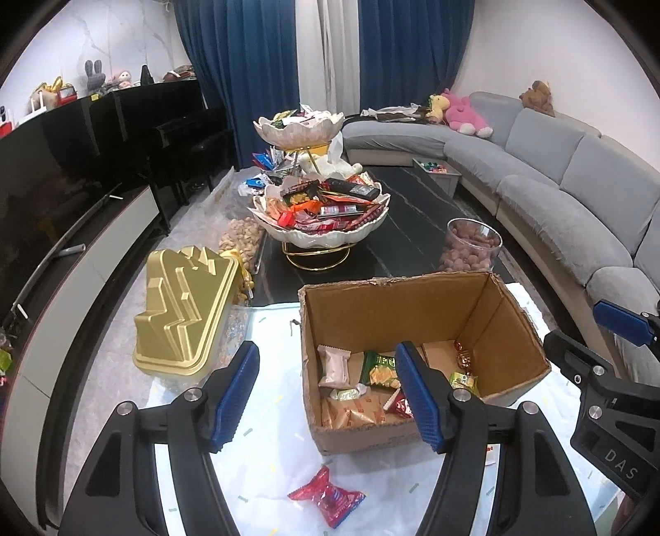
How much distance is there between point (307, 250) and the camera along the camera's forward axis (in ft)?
1.651

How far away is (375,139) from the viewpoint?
5.180ft

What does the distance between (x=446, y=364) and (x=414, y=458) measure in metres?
0.142

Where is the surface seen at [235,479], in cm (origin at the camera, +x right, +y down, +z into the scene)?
(-11.4, 24.8, 22.8)

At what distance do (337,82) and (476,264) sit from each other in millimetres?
2439

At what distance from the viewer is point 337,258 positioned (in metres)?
0.529

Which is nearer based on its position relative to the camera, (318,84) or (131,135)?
(131,135)

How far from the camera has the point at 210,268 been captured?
1.078 ft

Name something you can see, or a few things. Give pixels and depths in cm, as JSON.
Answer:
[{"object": "gold tin", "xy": [186, 313], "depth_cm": 26.9}, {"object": "two-tier shell bowl stand", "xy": [322, 215], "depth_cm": 44.4}, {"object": "red wrapped snack", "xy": [326, 497], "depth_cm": 19.6}, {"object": "open cardboard box", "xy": [417, 301], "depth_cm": 28.2}]

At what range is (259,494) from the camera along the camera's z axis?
8.51 inches

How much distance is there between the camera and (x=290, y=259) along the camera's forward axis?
1.731 feet

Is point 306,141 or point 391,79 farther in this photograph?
point 391,79

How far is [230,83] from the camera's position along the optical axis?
68.44 inches

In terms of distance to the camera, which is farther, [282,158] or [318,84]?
[318,84]

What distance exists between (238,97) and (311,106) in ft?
2.355

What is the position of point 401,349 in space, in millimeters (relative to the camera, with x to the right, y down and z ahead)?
(33, 31, 105)

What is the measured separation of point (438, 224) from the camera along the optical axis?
0.622m

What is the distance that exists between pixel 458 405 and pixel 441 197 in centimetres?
82.0
